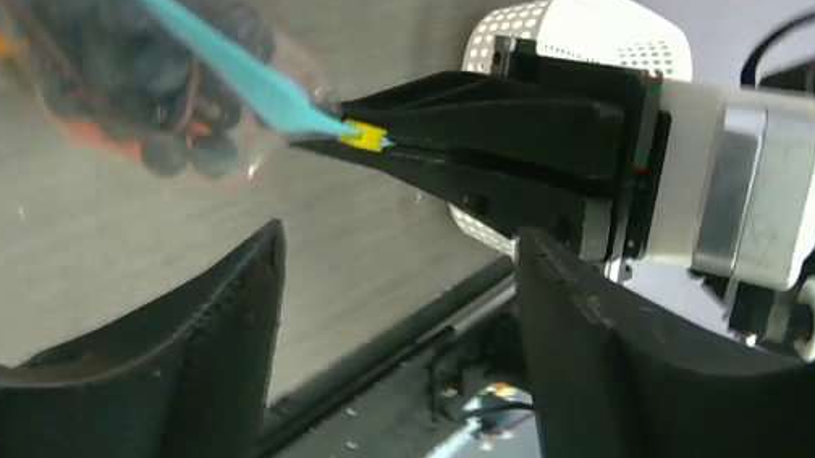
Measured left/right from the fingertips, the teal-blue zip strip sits 4 cm to the left.
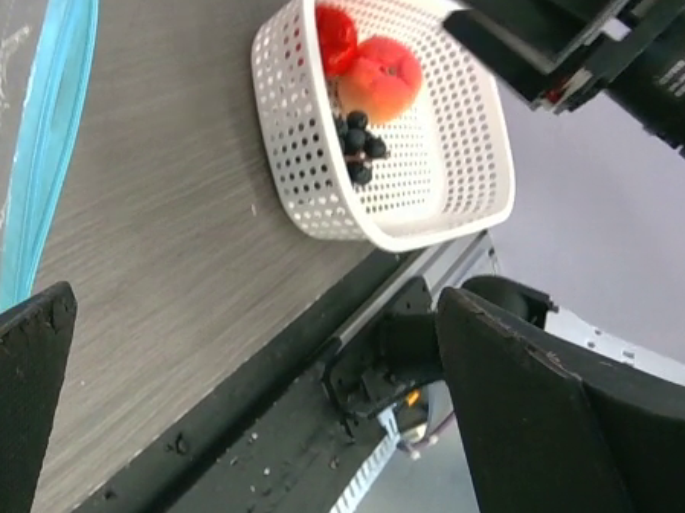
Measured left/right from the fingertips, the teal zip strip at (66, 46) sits 9 cm to the left.
